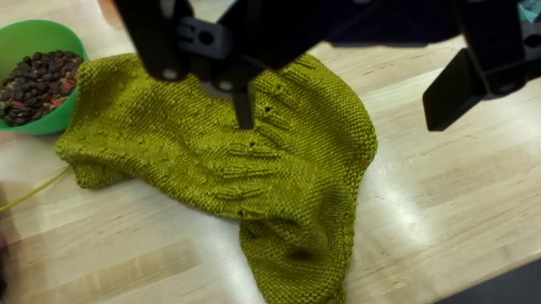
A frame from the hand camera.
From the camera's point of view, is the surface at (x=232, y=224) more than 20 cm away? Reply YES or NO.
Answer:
YES
